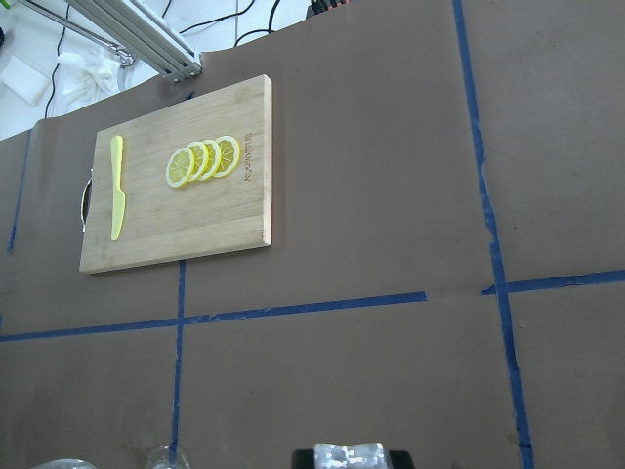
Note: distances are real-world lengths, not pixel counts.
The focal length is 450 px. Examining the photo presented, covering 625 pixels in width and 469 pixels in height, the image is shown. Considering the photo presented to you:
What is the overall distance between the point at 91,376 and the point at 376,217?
1.521 ft

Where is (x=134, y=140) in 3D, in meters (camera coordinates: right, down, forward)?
(-0.279, -0.145, 0.703)

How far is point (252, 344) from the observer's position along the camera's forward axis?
21.14 inches

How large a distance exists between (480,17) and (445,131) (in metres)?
0.14

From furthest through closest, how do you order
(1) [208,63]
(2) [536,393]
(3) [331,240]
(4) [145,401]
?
(1) [208,63]
(4) [145,401]
(3) [331,240]
(2) [536,393]

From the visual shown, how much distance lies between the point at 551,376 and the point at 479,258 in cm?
12.2

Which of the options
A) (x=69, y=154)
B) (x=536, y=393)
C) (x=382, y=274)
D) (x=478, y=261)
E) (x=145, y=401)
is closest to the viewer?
(x=536, y=393)

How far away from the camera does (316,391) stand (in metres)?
0.49

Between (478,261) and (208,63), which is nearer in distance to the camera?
(478,261)

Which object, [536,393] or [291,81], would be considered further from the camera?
[291,81]

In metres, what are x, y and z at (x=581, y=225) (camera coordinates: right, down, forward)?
(0.247, -0.007, 0.417)

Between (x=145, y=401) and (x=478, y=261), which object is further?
(x=145, y=401)

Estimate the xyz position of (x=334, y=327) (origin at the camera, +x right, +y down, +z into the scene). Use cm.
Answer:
(2.3, 10.4, 49.7)

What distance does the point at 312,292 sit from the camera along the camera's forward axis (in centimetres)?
51.9

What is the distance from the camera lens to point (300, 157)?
0.58 m

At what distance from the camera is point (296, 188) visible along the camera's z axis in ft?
1.86

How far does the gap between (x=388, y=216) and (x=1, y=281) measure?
706 millimetres

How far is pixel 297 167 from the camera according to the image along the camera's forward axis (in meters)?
0.57

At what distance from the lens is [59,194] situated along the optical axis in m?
0.78

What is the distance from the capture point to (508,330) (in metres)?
0.42

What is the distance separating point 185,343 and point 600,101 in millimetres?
539

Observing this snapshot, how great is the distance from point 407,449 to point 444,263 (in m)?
0.18

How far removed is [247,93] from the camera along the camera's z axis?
622mm
